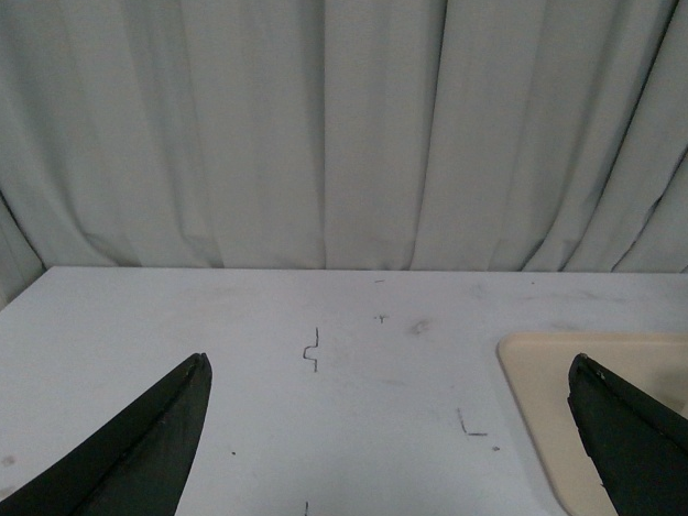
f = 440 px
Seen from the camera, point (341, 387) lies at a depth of 430 mm.
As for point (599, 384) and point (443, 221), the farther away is point (443, 221).
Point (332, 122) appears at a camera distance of 473 mm.
